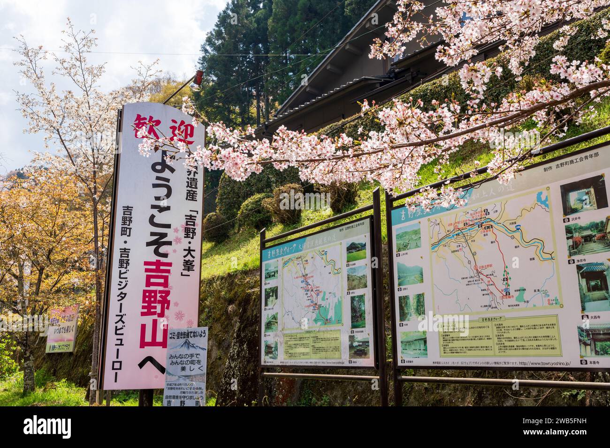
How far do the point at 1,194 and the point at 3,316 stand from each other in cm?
389

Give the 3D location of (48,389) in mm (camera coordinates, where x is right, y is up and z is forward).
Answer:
(-8368, -5413, 14984)

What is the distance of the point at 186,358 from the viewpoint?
5.87 metres

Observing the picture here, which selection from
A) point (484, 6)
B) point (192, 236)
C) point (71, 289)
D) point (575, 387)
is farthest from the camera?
point (71, 289)

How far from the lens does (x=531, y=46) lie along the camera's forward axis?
5062 millimetres

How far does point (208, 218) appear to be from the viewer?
64.5 ft

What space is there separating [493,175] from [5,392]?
665 inches

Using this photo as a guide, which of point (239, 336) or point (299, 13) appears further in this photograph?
point (299, 13)

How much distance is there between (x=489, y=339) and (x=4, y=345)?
52.4 ft

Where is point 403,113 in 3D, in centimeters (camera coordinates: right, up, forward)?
(88, 99, 411)

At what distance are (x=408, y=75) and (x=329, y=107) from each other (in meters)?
4.62

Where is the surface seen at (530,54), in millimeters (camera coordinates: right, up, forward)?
(2497, 1880, 5074)

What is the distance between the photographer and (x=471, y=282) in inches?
166

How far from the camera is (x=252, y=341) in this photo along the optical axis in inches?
332

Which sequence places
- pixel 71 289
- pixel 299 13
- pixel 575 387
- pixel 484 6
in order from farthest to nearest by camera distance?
pixel 299 13 → pixel 71 289 → pixel 484 6 → pixel 575 387

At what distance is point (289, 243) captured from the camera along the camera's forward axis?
21.8ft

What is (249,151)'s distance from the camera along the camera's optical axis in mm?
4461

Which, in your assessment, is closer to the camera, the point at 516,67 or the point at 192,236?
the point at 516,67

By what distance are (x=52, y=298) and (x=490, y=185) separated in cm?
1400

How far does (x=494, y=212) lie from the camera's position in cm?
417

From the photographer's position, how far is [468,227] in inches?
172

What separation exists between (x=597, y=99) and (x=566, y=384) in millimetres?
2337

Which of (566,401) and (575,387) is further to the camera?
(566,401)
